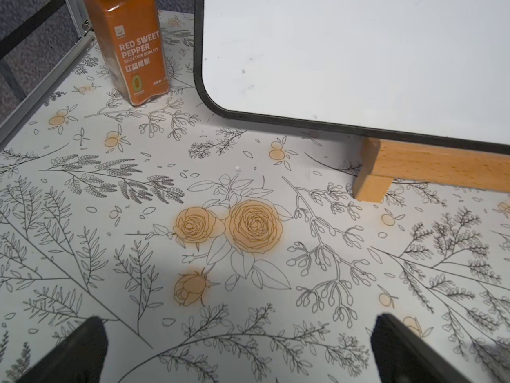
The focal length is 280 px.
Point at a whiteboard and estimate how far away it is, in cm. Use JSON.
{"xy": [413, 33], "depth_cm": 15.3}
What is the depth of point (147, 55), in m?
0.232
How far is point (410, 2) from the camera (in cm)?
14.8
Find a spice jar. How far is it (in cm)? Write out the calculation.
Pixel: (128, 33)
Edges: (94, 32), (158, 12)
Apparent size = √((158 - 94)² + (32 - 12)²) = 67 px
True size ≈ 5.3 cm
Depth = focal length × true size / apparent size = 280 × 5.3 / 67 = 22.1 cm
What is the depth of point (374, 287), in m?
0.172
